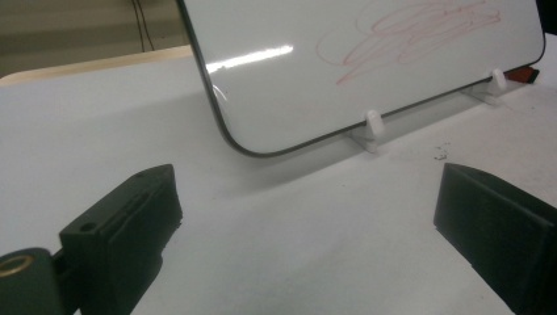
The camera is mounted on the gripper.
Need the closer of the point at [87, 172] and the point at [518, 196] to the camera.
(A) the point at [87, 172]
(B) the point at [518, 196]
B
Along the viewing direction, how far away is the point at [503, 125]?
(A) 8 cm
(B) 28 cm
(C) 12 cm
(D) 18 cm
B
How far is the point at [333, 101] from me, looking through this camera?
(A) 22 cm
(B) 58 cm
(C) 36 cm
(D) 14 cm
A
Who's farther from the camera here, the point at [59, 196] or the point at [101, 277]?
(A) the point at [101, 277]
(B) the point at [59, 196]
B
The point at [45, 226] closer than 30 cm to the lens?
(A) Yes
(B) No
A
